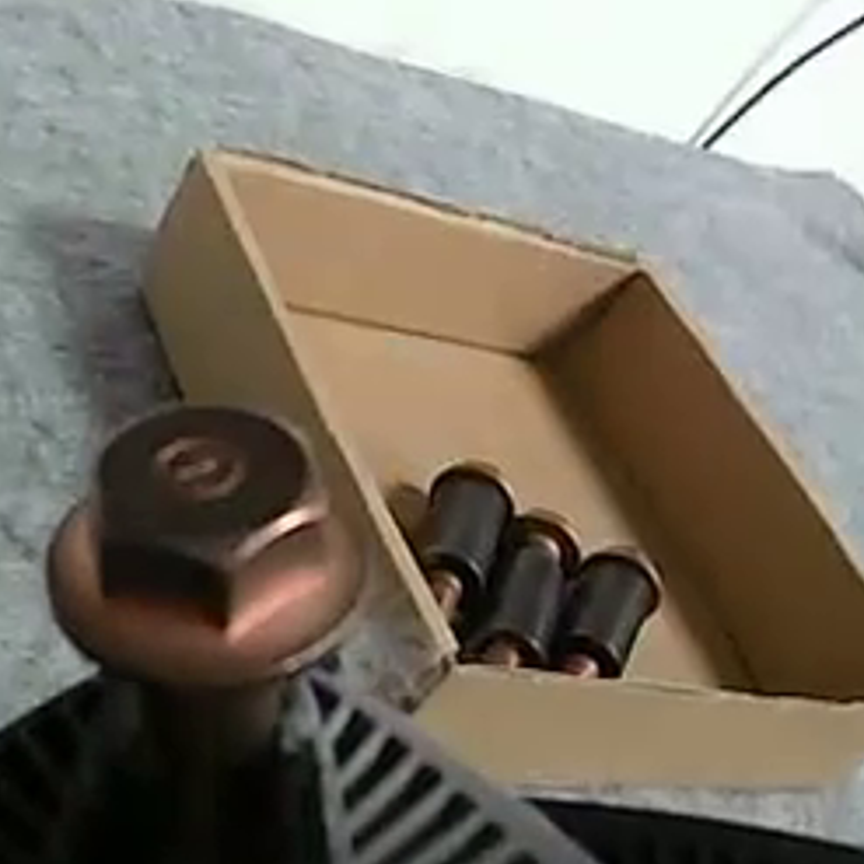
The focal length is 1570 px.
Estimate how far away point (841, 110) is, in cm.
71.7
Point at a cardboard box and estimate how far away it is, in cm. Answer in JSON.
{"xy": [414, 330], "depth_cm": 43.8}
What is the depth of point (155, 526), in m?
0.098
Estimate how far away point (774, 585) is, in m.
0.396
